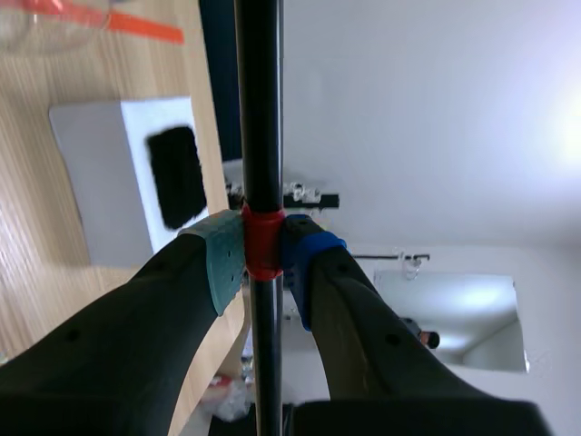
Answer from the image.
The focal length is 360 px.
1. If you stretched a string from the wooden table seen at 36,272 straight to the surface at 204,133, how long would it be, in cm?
Roughly 33.1 cm.
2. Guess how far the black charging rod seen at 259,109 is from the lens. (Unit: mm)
Roughly 103 mm.
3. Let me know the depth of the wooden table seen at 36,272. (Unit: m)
Roughly 0.296 m.
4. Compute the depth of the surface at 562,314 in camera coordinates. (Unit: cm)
Roughly 210.8 cm.
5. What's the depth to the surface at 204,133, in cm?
Roughly 56.4 cm.
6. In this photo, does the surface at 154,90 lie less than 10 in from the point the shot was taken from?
No.
